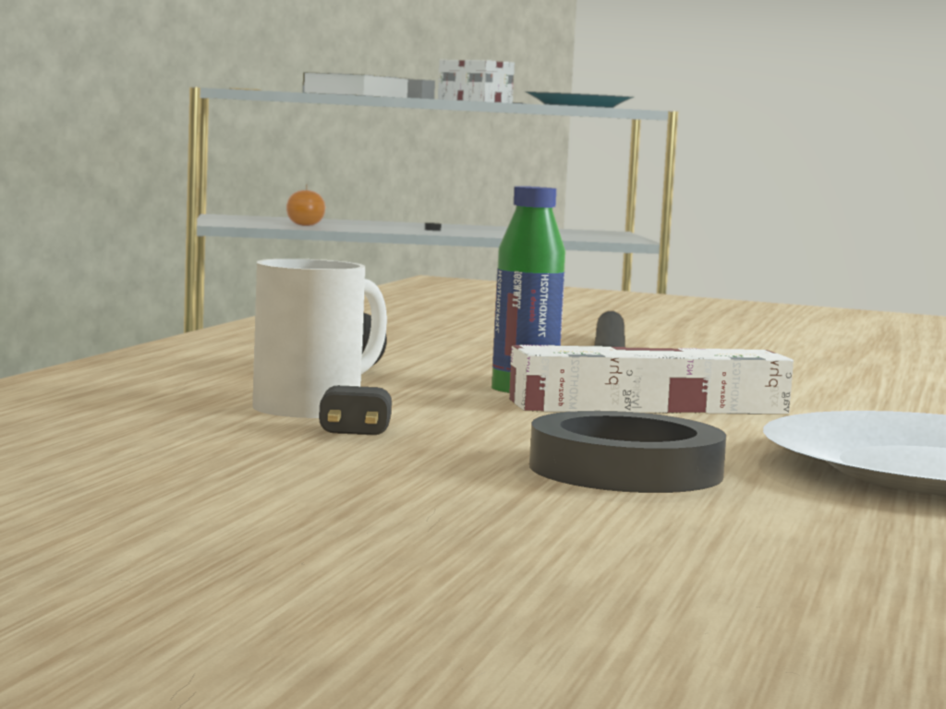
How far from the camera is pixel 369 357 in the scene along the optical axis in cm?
110.4

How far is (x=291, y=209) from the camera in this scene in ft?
9.429

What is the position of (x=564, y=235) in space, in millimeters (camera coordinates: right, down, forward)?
(164, -212, 2977)

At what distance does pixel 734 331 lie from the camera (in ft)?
5.167

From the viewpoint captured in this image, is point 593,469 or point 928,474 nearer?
point 593,469

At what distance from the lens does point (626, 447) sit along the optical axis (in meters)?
0.870

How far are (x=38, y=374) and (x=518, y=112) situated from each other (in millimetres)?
1764

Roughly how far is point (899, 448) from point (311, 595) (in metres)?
0.477

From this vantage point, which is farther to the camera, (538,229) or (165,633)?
(538,229)

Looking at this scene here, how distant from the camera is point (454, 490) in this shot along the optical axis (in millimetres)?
857

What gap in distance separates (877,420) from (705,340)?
1.517 feet

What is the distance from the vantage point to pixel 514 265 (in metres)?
1.152

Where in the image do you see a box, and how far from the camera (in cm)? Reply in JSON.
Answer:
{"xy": [650, 379], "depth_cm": 110.8}

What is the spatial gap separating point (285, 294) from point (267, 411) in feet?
0.249

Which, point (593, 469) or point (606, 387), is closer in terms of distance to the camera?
point (593, 469)

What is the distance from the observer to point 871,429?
1.032 metres

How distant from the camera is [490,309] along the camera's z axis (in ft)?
5.434

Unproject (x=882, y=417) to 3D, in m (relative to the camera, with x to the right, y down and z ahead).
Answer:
(0.258, 0.040, 1.051)
